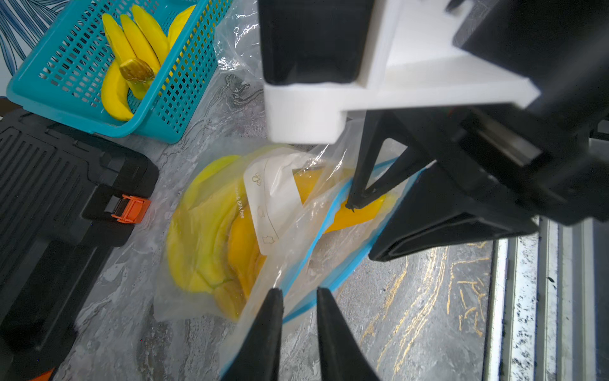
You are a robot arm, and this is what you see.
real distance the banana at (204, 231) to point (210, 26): 12.2 inches
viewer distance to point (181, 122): 13.8 inches
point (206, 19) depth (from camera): 13.0 inches
